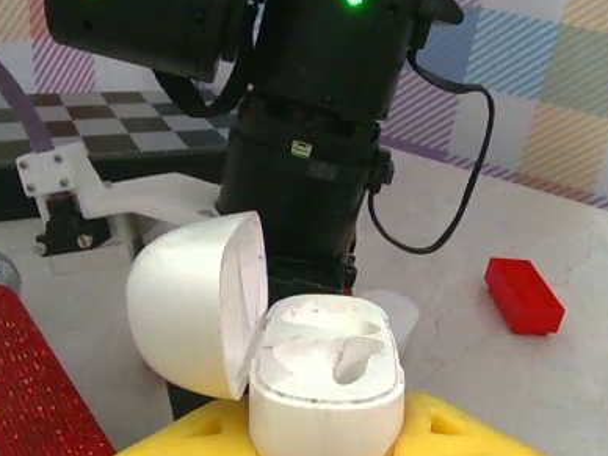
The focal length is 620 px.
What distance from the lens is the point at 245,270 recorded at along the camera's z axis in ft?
0.29

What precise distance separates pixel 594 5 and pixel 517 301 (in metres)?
0.40

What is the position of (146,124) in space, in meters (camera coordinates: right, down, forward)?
(-0.142, -0.094, 0.557)

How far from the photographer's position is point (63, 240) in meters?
0.24

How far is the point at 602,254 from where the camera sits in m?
0.53

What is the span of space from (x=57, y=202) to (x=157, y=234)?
0.04m

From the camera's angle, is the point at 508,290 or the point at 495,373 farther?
the point at 508,290

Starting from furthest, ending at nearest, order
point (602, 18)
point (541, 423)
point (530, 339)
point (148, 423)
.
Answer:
point (602, 18)
point (530, 339)
point (541, 423)
point (148, 423)

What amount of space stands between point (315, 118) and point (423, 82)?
1.853 ft

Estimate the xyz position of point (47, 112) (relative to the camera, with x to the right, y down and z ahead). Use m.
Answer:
(-0.230, -0.104, 0.554)

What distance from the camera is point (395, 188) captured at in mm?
603

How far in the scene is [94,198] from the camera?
0.24m

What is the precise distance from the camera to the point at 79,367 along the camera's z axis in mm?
336

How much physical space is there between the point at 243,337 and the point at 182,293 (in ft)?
0.04

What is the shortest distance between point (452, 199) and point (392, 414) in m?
0.54

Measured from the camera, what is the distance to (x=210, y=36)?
0.20 metres

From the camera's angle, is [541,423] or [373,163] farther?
[541,423]

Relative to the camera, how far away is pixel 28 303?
1.244ft

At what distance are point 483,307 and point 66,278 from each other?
28.5 cm

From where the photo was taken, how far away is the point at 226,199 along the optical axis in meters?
0.23

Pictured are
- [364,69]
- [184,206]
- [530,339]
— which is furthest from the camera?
[530,339]

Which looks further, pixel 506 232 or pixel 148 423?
pixel 506 232

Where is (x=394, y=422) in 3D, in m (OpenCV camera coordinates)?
(0.011, 0.023, 0.074)
